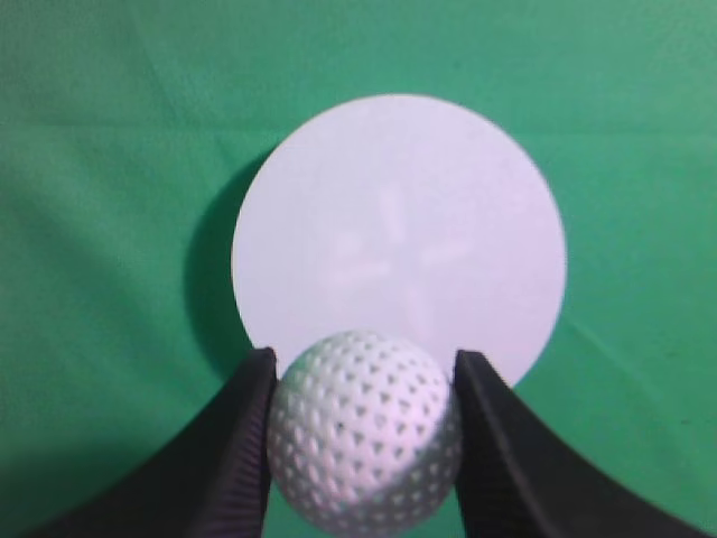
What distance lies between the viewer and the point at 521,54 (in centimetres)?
20.9

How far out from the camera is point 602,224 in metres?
0.204

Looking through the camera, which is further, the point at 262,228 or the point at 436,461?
the point at 262,228

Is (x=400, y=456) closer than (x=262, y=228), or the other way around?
(x=400, y=456)

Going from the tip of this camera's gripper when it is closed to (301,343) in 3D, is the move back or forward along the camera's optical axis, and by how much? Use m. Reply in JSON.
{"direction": "forward", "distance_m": 0.076}

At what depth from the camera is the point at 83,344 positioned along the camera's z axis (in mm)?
209

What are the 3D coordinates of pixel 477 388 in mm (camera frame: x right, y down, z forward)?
(21, 25, 99)

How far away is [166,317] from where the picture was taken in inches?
8.21

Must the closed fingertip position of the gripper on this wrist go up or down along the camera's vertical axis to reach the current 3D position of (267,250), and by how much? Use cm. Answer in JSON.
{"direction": "up", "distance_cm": 3.2}

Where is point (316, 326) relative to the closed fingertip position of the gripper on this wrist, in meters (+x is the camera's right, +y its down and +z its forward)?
(-0.017, -0.004, 0.077)

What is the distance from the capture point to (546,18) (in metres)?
0.209

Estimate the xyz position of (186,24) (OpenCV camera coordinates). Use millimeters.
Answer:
(-66, -87, 213)

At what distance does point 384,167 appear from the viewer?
0.658 feet

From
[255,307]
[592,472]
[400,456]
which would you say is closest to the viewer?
[592,472]

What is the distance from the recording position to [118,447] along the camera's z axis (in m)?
0.207

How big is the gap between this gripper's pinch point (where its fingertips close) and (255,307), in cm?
8.5

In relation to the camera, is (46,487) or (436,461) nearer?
(436,461)

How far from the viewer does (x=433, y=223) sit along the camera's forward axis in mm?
201

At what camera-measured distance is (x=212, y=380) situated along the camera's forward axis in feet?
0.679

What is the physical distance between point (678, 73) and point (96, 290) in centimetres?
23.2

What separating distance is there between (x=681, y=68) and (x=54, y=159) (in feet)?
0.780

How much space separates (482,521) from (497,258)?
12.2 cm

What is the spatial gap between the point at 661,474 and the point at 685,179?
107 millimetres

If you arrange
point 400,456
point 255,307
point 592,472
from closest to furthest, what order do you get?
point 592,472
point 400,456
point 255,307

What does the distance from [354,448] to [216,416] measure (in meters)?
0.025

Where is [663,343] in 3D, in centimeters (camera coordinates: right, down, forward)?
(11.0, 3.4, 20.1)

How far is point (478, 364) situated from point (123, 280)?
151 millimetres
